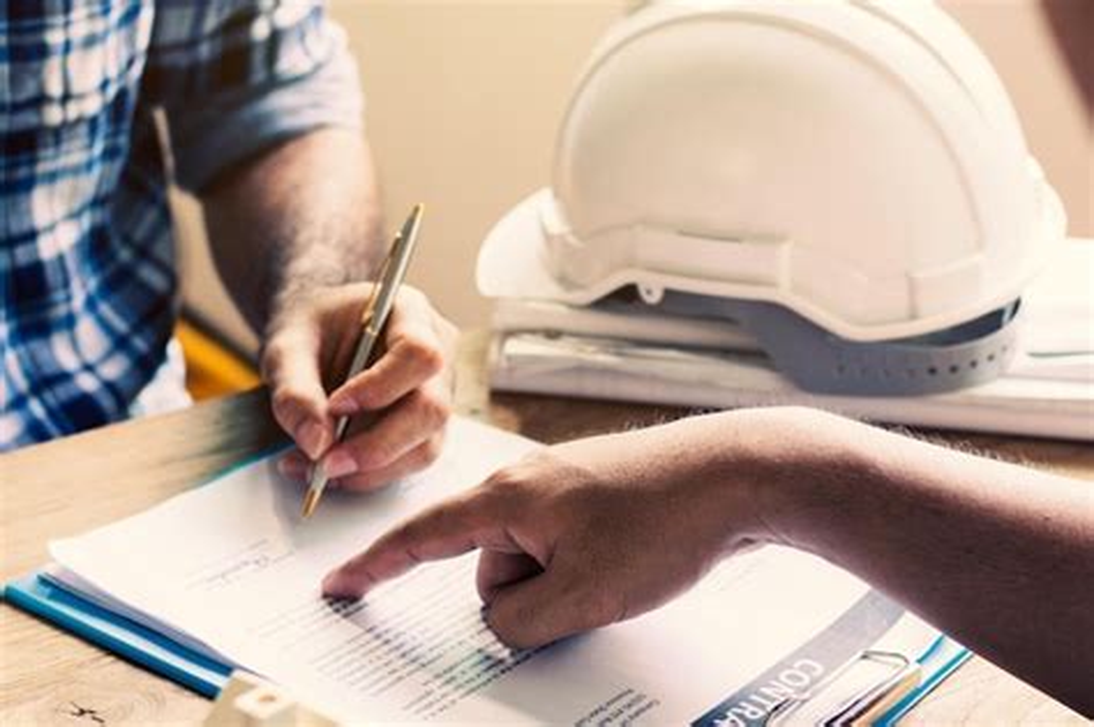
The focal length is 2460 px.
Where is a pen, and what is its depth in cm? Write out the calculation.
Position in the image: (370, 335)
Edges: (305, 515), (416, 206)
Apparent span = √((416 − 305)² + (515 − 206)²) = 328 px
True span ≈ 13.0 cm
Depth = focal length × true span / apparent span = 2460 × 13.0 / 328 = 97.5 cm
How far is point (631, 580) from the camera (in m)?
0.823
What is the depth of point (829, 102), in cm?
98.0
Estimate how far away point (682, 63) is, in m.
1.000
